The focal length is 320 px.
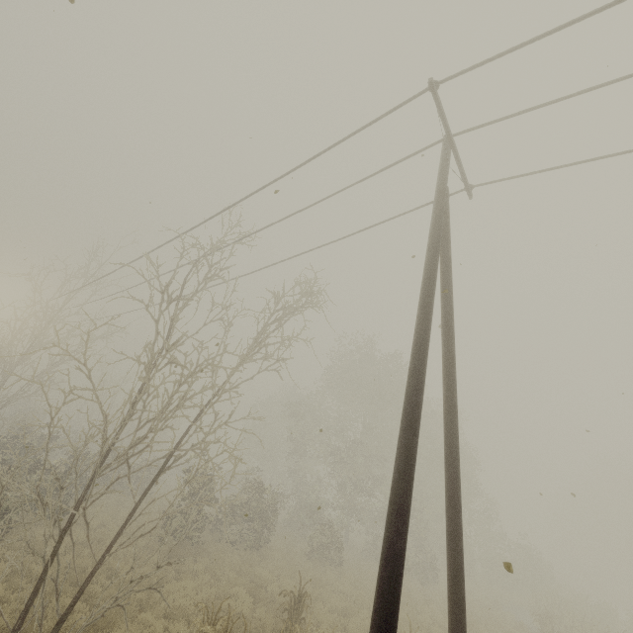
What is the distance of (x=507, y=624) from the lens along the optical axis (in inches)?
678

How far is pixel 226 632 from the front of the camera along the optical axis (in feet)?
21.9

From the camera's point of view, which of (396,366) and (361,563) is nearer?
(361,563)

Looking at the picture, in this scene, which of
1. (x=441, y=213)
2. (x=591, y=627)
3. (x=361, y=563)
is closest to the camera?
(x=441, y=213)

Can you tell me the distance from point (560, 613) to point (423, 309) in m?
28.0

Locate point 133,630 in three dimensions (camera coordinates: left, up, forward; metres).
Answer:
(4.72, -8.08, 8.15)

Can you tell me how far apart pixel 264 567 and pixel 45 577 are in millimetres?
12106

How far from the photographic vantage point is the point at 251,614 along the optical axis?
1080 cm

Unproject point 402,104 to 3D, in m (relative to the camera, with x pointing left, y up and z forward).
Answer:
(-1.83, 4.53, 6.76)

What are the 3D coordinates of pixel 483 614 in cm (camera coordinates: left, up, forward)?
(-916, -1639, 1739)

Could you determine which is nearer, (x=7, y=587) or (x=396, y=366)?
(x=7, y=587)

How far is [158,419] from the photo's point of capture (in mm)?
7383

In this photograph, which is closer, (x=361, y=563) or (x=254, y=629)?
(x=254, y=629)

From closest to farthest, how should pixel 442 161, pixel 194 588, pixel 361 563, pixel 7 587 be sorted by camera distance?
pixel 442 161
pixel 7 587
pixel 194 588
pixel 361 563

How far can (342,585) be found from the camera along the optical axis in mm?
15547

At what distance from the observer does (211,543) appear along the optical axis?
1683cm

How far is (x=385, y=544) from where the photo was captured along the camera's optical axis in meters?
3.54

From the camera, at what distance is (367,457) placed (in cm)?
2619

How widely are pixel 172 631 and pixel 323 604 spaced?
737cm

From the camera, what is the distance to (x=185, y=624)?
9.01 metres
